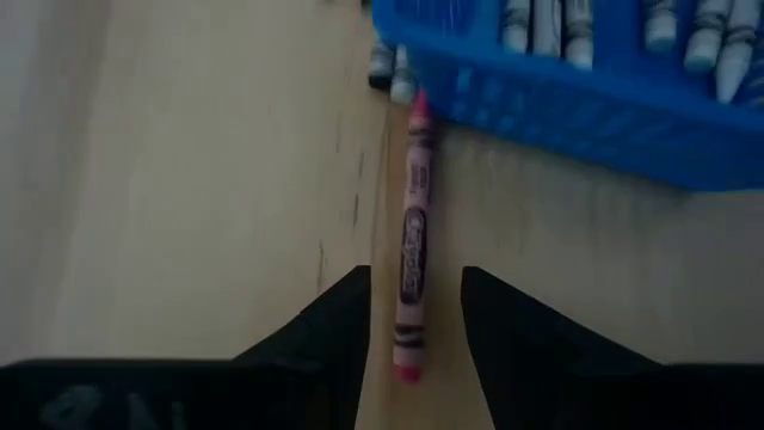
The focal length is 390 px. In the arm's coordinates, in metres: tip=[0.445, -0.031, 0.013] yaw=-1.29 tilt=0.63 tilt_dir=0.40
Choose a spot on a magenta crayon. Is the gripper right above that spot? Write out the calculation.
Magenta crayon: at (411, 227)
Where the gripper would land: (420, 287)
Gap right in the image ≈ -0.002 m
Gap up in the image ≈ 0.018 m
Image right, in the arm's axes = (cos(yaw), sin(yaw)) = (cos(-1.29), sin(-1.29)) = (0.277, -0.961)
Image up, in the arm's axes = (-sin(yaw), cos(yaw)) = (0.961, 0.277)
Move = gap right × image right + gap up × image up = -0.002 × (0.277, -0.961) + 0.018 × (0.961, 0.277) = (0.017, 0.007) m
Goal = tip + move = (0.445, -0.031) + (0.017, 0.007) = (0.462, -0.024) m
Distance to move = √(0.017² + 0.007²) = 0.018 m
Lined up (within 0.02 m)? 0.018 < 0.02, so yes
